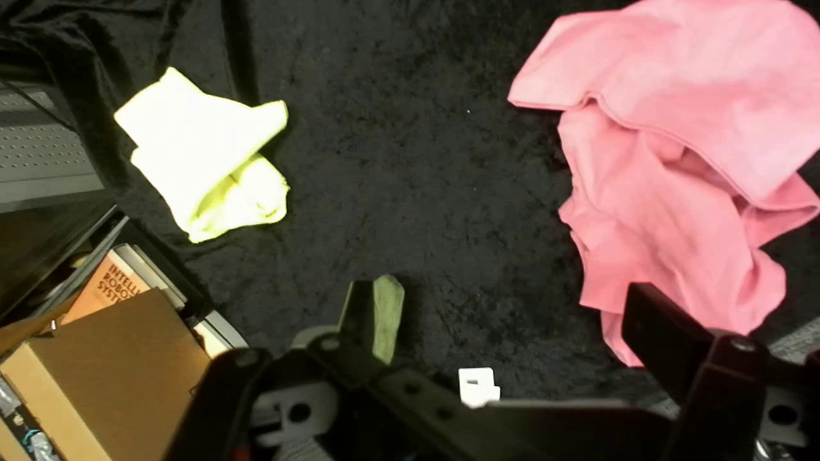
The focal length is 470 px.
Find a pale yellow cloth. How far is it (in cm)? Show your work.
Pixel: (197, 133)
Edges: (136, 167), (281, 129)
Span in pixels = sqrt((281 - 136)^2 + (167 - 129)^2) = 150 px
Actual span ≈ 14.6 cm
Distance = focal length * actual span / span in pixels = 470 * 14.6 / 150 = 45.7 cm
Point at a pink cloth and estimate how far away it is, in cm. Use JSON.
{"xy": [679, 77], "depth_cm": 32.8}
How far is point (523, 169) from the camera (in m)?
0.40
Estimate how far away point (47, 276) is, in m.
1.60
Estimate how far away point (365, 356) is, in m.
0.11
